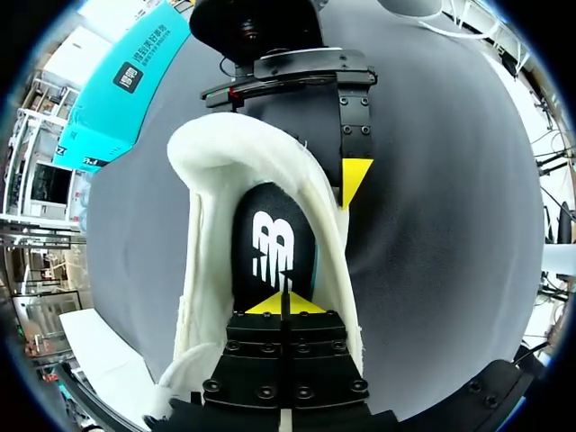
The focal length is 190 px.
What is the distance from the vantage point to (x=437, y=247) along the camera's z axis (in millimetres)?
125

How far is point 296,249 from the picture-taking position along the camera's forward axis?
4.72 inches

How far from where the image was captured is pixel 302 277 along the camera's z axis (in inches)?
4.69

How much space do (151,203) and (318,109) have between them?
0.23 meters

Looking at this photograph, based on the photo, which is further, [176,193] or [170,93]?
[170,93]

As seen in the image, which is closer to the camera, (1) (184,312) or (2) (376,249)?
(1) (184,312)

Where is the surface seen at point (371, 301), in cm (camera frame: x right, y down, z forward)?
(7.1, 6.7, 13.8)

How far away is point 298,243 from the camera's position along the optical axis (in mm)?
119

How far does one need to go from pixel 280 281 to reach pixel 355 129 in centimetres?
11.0

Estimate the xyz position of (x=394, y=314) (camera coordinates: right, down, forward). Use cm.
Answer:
(9.4, 8.2, 13.1)

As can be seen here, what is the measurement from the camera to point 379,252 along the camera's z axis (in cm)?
14.0

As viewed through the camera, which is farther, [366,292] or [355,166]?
[366,292]

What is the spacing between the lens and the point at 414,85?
0.440 ft

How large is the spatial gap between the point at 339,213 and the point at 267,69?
0.11 m

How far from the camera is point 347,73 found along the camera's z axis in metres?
0.09

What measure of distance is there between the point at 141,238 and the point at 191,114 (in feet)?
0.61

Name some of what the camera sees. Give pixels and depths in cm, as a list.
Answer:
- black insole (271, 229): 12.2 cm

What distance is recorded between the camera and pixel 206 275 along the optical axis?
0.09 m
